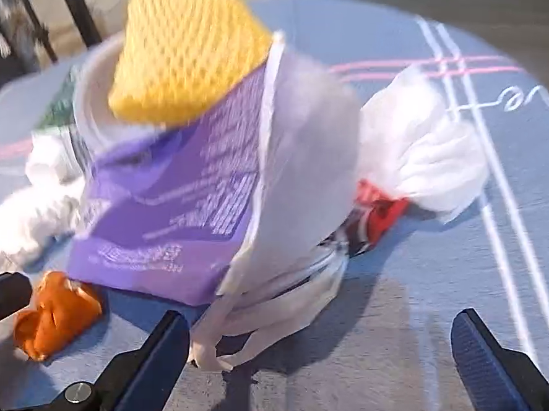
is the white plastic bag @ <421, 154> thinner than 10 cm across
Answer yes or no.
Yes.
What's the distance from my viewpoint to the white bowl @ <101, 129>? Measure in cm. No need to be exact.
20 cm.
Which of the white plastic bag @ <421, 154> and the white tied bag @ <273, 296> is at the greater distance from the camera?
The white plastic bag.
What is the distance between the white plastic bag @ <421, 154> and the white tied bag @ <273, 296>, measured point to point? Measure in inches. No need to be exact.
4 in.
